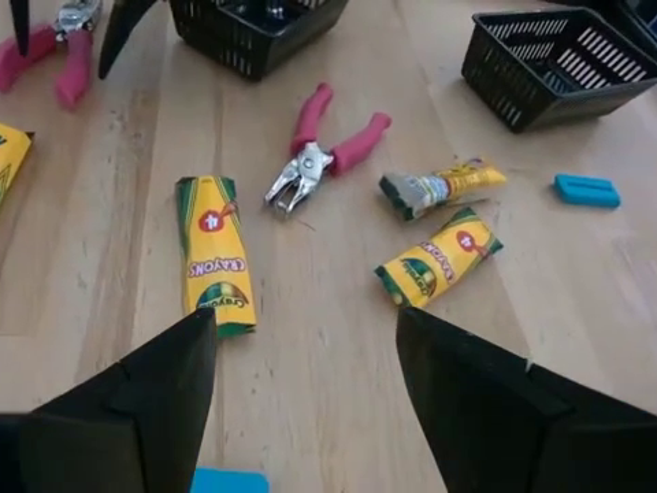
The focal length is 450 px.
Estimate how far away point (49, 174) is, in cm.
27.6
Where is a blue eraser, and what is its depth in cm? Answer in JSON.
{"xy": [585, 191], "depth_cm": 34.9}
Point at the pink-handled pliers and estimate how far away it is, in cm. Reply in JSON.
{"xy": [71, 29], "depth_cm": 34.1}
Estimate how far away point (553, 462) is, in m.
0.057
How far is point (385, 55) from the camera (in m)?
0.424
